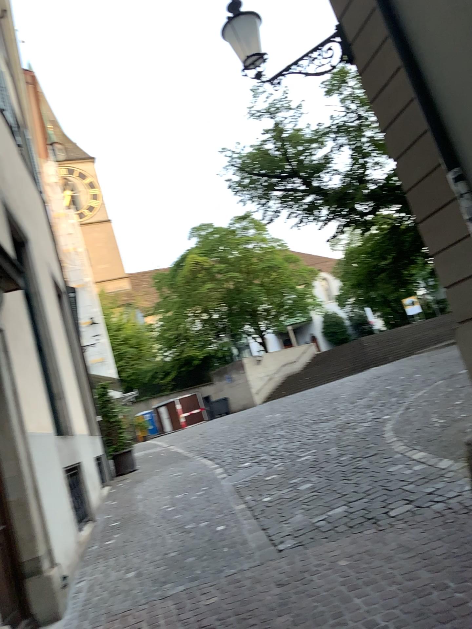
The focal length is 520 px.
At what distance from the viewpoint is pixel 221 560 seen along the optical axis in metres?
4.38

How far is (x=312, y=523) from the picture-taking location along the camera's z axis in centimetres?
467

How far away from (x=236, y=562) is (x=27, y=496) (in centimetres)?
183

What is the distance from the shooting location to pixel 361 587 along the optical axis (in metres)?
3.27

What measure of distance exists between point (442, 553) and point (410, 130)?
3.31 meters

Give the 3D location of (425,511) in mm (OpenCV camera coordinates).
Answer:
(1528, 1609, 4250)

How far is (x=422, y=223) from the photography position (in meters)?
4.70

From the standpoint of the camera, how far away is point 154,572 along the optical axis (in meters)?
4.45

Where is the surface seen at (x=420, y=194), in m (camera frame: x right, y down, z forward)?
(1.61, -1.04, 4.59)

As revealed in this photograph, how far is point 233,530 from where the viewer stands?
4926mm

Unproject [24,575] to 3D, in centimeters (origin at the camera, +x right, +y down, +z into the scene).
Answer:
(-170, 210, 420)

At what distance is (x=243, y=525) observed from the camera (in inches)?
196

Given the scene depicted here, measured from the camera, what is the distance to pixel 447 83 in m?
3.85

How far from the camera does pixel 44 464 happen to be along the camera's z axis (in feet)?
15.5
